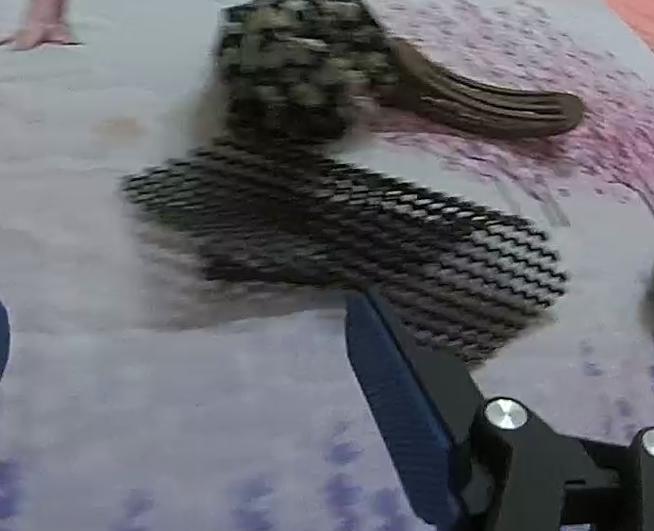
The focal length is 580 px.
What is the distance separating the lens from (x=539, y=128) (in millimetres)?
255

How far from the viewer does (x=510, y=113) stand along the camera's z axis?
0.840 ft

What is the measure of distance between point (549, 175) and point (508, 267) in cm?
7.7

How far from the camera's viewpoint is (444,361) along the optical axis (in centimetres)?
9.9

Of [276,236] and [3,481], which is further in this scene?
[276,236]

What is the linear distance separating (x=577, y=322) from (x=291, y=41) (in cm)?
14.5

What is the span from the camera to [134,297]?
165mm

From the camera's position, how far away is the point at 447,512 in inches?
3.01

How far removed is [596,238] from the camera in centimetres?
23.5

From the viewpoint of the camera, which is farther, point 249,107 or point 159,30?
point 159,30

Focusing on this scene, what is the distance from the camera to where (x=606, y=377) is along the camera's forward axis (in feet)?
0.633

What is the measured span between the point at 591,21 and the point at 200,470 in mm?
411

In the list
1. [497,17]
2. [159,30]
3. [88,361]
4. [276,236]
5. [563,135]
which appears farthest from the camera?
[497,17]

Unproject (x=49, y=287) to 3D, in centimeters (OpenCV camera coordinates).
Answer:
(-8.1, 0.8, 15.9)

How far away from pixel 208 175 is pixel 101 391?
8.3 centimetres

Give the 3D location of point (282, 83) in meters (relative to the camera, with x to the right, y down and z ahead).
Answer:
(-0.013, -0.058, 0.181)

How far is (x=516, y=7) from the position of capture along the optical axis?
362 millimetres

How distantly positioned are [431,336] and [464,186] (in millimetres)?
77

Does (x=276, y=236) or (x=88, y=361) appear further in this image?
(x=276, y=236)

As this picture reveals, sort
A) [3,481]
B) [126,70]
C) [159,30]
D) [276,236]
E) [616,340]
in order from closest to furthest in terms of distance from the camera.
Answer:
1. [3,481]
2. [276,236]
3. [616,340]
4. [126,70]
5. [159,30]

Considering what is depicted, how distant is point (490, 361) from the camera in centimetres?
18.6

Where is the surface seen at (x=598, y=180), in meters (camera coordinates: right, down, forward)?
(0.135, -0.034, 0.260)

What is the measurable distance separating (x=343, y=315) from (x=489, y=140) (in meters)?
0.125
